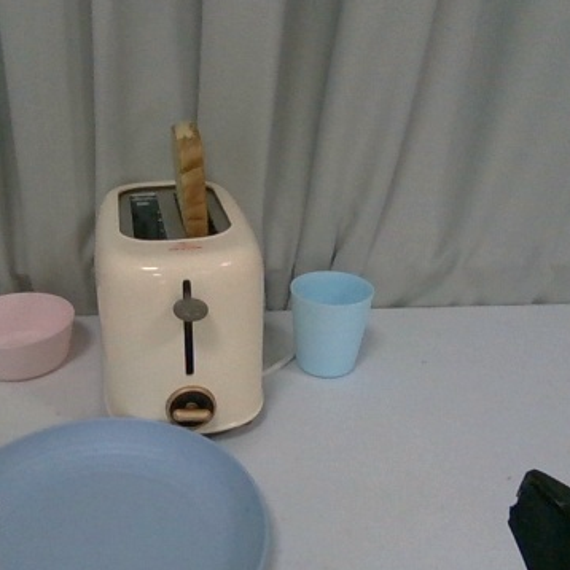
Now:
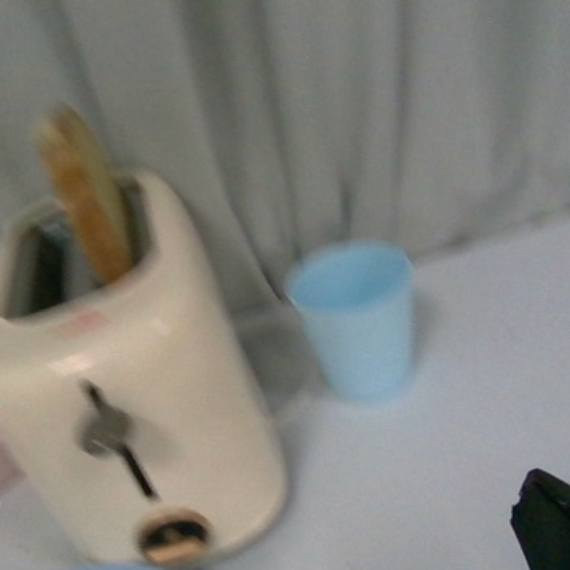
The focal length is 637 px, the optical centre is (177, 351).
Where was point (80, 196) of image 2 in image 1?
[194, 177]
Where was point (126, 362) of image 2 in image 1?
[206, 278]
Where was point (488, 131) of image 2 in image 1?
[437, 227]
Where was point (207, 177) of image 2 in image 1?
[256, 199]
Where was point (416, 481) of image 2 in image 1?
[345, 429]
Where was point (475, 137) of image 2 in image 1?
[429, 229]
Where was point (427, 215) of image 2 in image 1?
[386, 272]
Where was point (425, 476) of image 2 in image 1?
[351, 428]
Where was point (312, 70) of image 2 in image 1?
[342, 153]
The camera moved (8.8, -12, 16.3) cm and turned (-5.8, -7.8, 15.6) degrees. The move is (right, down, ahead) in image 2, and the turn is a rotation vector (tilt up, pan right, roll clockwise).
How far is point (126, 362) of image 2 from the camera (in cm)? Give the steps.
In image 1: (206, 278)
Lens distortion: small
Without the rotation = (206, 278) rotated by (5.8, 7.8, -15.6) degrees = (264, 194)
Parallax in y = 194 - 362 = -168 px
Pixels from centre = 194 - 351 = -157 px
Depth = (focal length × move down - pixels from centre × move ahead) / parallax = (637 × (-12) - (-157) × 16.3) / (-168) = (-7644 - (-2559.1)) / (-168) = -5084.9 / (-168) = 30.3 cm
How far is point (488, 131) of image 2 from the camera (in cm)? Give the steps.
In image 1: (437, 227)
Lens distortion: small
Without the rotation = (437, 227) rotated by (5.8, 7.8, -15.6) degrees = (496, 63)
Parallax in y = 63 - 131 = -68 px
Pixels from centre = 63 - 351 = -288 px
Depth = (focal length × move down - pixels from centre × move ahead) / parallax = (637 × (-12) - (-288) × 16.3) / (-68) = (-7644 - (-4694.4)) / (-68) = -2949.6 / (-68) = 43.4 cm
